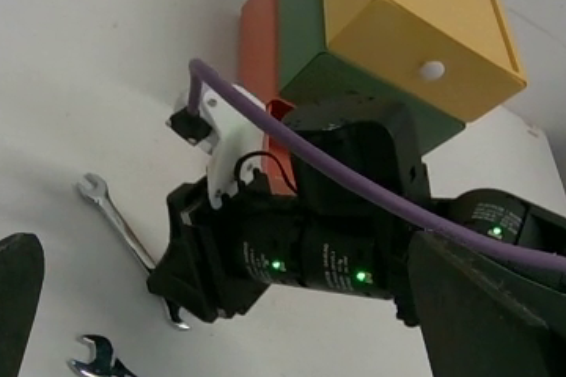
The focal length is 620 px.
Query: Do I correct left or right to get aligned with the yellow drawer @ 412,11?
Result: Right.
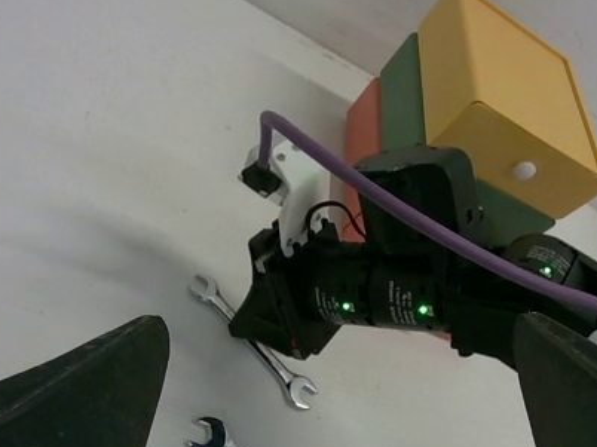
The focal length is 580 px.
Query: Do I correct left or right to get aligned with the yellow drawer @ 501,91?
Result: Right.
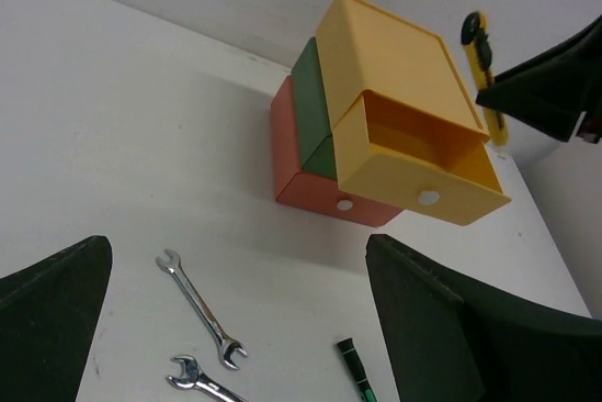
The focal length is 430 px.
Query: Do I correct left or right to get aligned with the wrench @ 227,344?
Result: Left.
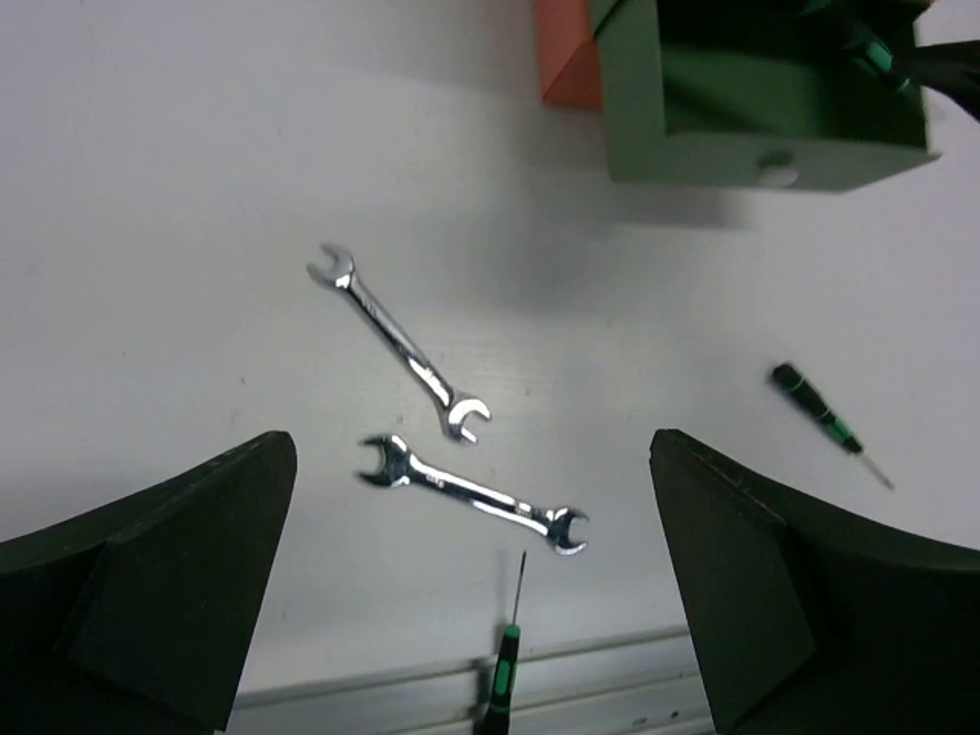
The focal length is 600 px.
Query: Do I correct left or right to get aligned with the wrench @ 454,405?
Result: Left.
